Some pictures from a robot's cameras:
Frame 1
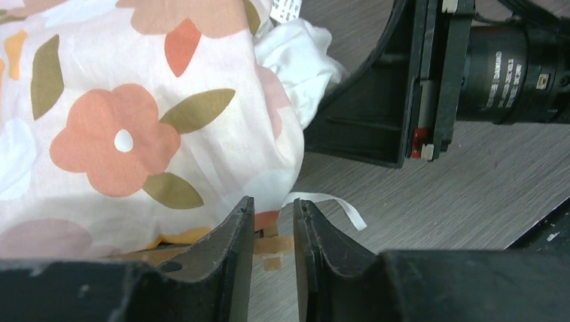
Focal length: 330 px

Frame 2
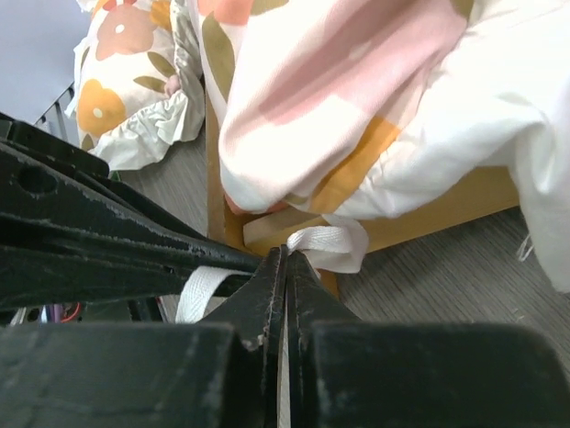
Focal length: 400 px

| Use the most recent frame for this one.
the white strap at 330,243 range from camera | 14.3 cm |
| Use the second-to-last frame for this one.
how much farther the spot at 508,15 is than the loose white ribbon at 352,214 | 10.7 cm |
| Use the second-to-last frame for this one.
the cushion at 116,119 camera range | 14.9 cm |
